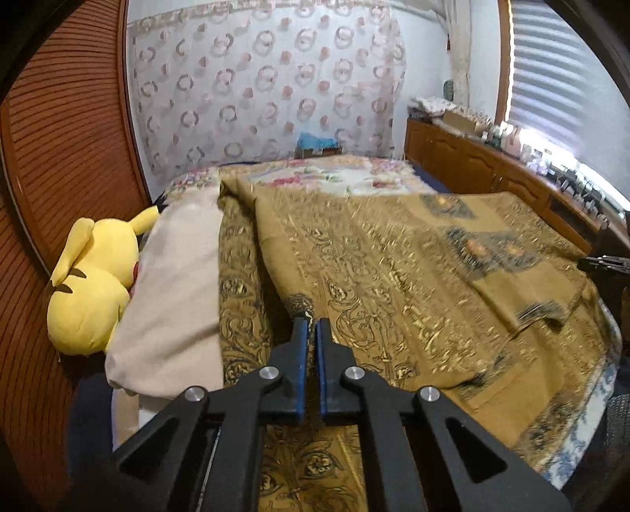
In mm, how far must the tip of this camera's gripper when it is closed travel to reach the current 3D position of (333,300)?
64

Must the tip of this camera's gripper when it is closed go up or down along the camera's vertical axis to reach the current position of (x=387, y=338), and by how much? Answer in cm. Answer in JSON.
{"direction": "down", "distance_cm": 2.5}

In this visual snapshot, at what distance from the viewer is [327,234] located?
25.4 cm

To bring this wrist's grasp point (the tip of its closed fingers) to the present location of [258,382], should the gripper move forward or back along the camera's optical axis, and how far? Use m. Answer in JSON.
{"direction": "back", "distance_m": 0.058}

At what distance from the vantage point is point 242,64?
1318 millimetres

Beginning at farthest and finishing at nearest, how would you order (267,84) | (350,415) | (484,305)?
(267,84) → (484,305) → (350,415)

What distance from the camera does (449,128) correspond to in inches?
55.99

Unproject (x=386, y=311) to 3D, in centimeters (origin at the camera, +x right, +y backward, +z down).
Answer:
(6.2, -19.2, 4.3)

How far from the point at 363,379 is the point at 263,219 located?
0.592ft

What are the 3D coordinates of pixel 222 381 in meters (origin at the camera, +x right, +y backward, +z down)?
(-0.058, -0.135, 0.078)

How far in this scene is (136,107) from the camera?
4.117 feet

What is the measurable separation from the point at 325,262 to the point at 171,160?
2057mm

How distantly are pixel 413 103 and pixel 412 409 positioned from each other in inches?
93.95

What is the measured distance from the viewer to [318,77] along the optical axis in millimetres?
1527

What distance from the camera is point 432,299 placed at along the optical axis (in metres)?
0.208

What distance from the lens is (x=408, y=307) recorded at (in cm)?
20.0

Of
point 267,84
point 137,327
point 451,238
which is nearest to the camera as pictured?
point 137,327

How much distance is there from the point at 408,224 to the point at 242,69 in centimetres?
188.7

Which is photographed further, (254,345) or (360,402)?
(254,345)

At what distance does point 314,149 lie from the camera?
1760mm

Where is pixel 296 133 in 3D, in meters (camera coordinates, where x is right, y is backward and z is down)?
(-0.136, -1.805, -1.062)

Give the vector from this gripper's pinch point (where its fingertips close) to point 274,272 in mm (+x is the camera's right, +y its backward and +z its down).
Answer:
(-28, -42, -26)

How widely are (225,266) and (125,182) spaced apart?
0.969 m

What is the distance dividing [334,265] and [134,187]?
109.0 cm

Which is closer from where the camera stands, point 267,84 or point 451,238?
point 451,238

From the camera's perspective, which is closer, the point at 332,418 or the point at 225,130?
the point at 332,418

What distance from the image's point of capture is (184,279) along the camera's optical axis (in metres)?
0.188
